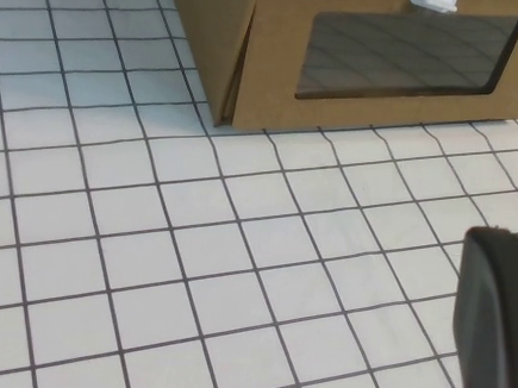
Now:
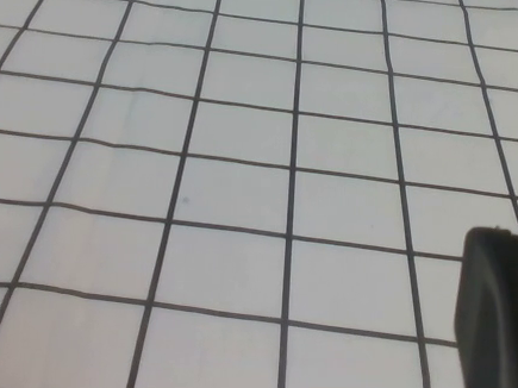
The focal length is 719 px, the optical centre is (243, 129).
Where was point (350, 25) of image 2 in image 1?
out of view
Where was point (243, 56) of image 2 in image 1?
out of view
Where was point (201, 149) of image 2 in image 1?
out of view
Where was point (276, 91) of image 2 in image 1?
out of view
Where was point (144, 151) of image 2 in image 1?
out of view
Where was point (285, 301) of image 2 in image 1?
out of view
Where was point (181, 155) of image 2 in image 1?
out of view
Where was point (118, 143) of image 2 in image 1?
out of view
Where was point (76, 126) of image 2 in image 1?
out of view
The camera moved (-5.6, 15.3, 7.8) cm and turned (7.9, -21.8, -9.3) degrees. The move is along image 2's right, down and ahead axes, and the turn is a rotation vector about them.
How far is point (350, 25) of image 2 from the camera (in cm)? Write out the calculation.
In image 1: out of view, so can't triangulate
Depth: about 40.5 cm
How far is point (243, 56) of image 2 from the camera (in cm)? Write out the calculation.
In image 1: out of view, so can't triangulate
Depth: about 37.2 cm
